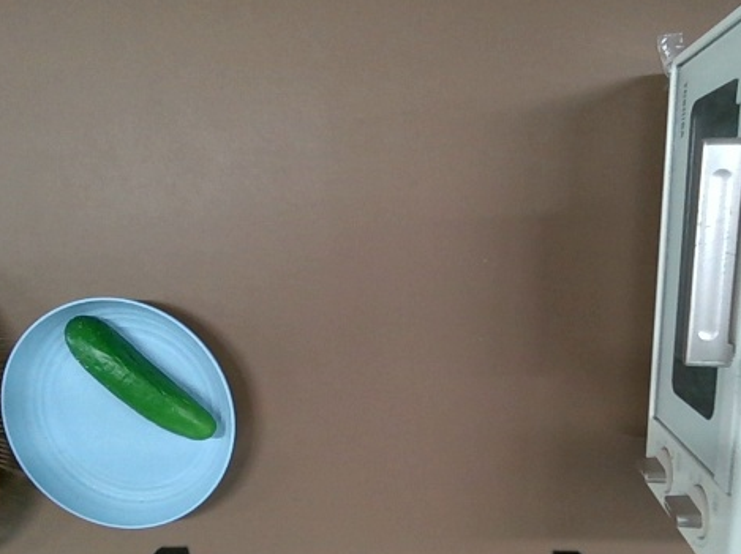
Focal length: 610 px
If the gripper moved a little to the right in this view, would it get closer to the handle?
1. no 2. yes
2. yes
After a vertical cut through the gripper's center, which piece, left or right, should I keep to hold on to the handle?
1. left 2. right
2. right
